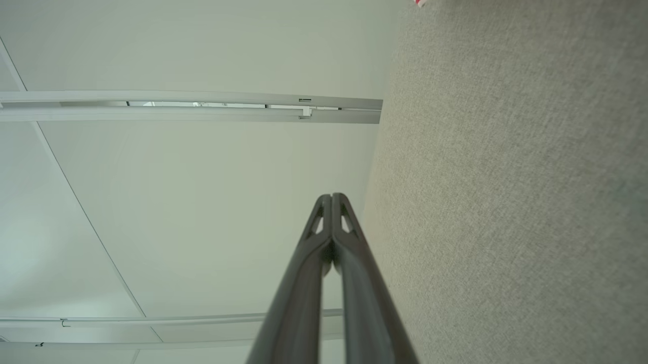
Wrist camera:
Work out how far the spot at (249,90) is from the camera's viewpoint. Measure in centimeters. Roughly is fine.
Approx. 70 cm
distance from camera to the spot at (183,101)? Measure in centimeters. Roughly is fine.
Approx. 70 cm
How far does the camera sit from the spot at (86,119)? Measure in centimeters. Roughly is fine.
Approx. 69 cm
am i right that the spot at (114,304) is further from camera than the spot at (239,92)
Yes
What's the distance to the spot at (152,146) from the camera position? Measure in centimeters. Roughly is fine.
Approx. 75 cm
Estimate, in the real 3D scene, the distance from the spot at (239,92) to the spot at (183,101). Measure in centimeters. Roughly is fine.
Approx. 16 cm
